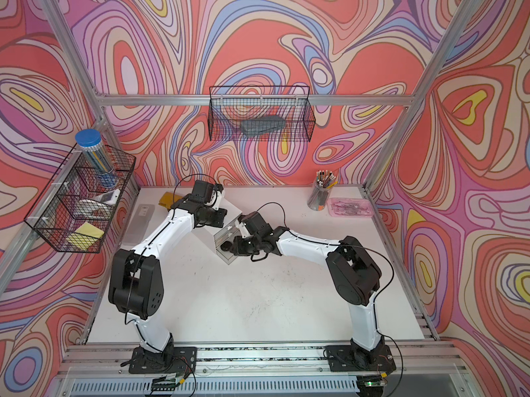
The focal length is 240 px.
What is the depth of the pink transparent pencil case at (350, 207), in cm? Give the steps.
Actual size ~ 21.7 cm
Edge pixels: (327, 207), (373, 207)
Size in pixels = 373 - 327 = 46 px
Distance from the camera = focal length * actual size / size in pixels = 240 * 21.7 / 46 = 113.2 cm
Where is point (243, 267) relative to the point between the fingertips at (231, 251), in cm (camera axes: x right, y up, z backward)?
4.7, -6.9, -3.4
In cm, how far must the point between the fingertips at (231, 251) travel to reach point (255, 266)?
11.8
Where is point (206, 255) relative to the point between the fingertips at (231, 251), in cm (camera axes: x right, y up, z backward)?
-10.3, -2.6, -5.9
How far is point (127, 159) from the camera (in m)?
0.87
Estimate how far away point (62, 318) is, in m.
0.75
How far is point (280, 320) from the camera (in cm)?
83.8
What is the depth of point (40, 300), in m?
0.68
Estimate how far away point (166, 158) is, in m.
1.13
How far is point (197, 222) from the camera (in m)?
0.67
